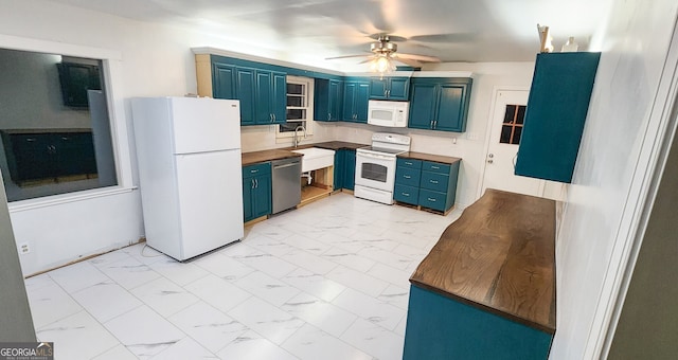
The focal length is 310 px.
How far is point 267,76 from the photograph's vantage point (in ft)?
14.5

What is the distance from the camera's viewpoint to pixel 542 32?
6.33ft

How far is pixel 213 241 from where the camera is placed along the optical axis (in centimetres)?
350

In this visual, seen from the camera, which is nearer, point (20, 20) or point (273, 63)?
point (20, 20)

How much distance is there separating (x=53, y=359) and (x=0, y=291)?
163 cm

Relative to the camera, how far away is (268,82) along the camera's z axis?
4.45m

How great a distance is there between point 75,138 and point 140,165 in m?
0.63

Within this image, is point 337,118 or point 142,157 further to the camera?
point 337,118

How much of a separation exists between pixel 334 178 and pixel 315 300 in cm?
327

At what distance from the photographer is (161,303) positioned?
103 inches

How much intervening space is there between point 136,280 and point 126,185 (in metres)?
1.15

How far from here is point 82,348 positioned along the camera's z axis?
211 centimetres

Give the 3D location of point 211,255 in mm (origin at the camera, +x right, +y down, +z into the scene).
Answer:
(-1439, 854, 3482)

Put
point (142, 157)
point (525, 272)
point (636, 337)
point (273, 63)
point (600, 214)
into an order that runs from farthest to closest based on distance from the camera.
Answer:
point (273, 63) > point (142, 157) > point (525, 272) > point (600, 214) > point (636, 337)

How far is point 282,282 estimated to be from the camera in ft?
9.87

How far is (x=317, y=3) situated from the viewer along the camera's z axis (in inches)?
95.7

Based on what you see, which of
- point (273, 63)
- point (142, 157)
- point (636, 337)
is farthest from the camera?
point (273, 63)

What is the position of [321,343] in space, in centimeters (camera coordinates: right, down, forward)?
(-13, 120, 227)

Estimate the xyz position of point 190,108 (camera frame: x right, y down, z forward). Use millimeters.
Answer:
(-1459, -701, 3027)

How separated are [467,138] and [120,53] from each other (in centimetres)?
489

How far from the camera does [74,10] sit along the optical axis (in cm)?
287

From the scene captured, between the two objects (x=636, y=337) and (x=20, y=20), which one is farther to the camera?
(x=20, y=20)

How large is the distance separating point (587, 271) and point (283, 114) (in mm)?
4500
